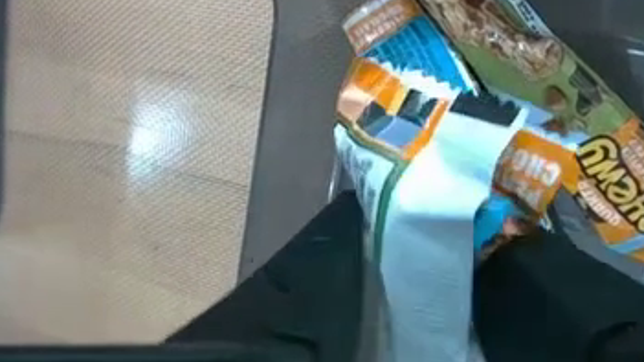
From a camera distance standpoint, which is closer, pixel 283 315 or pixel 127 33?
pixel 283 315

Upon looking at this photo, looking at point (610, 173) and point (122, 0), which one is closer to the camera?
point (610, 173)

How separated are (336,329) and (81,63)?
0.762 feet

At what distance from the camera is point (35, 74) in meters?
0.28

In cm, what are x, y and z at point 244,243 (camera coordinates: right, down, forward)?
(-3.1, 2.5, 25.0)

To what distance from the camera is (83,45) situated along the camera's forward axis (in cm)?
26.5

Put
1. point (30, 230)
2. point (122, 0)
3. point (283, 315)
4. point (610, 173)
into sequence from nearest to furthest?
point (283, 315) → point (610, 173) → point (122, 0) → point (30, 230)

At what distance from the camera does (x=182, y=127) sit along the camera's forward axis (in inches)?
9.93

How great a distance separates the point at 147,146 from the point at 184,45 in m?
0.05

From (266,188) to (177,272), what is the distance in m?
0.06

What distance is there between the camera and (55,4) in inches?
10.52

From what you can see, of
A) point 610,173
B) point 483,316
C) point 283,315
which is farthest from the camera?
point 610,173

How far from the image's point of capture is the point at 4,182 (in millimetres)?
299

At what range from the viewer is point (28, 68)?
0.919ft

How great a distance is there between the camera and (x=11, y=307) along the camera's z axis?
0.31 m

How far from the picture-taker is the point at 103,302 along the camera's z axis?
287 mm

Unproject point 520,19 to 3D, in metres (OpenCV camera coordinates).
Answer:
(0.057, -0.046, 0.165)

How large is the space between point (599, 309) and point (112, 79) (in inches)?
9.38

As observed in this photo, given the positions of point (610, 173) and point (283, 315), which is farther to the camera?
point (610, 173)

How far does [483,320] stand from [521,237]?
0.02 meters

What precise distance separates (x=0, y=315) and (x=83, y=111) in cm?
12.0

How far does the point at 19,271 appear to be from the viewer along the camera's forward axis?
0.31 metres

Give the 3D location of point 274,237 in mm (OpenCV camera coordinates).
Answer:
(-18, 22, 244)
